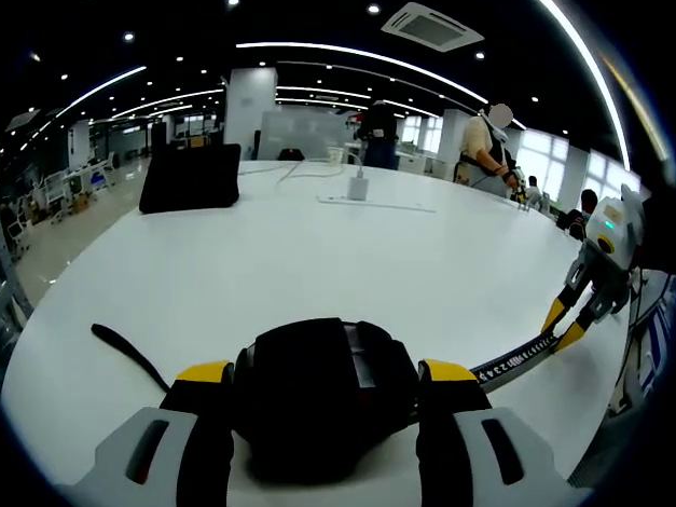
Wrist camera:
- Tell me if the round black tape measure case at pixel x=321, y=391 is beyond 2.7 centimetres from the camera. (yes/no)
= Yes
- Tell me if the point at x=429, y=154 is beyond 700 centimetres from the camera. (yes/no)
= No
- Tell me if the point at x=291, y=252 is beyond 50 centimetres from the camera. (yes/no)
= No
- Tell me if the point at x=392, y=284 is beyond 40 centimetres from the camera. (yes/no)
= No
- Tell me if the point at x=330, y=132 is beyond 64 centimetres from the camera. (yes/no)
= Yes
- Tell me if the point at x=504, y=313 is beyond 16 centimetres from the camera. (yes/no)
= Yes
